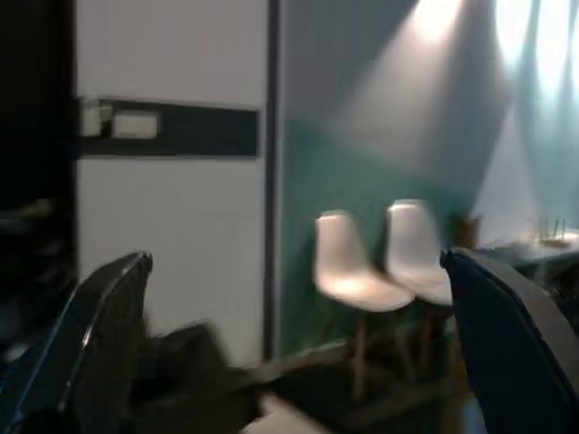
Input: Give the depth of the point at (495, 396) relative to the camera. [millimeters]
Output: 89 mm
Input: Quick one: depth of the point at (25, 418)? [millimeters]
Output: 66 mm
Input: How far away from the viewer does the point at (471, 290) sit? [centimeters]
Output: 9.9 cm
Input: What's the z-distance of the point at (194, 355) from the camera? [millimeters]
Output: 189 mm
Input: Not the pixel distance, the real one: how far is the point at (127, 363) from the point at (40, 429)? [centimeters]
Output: 2.5 cm
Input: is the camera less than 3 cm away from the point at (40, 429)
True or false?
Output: false
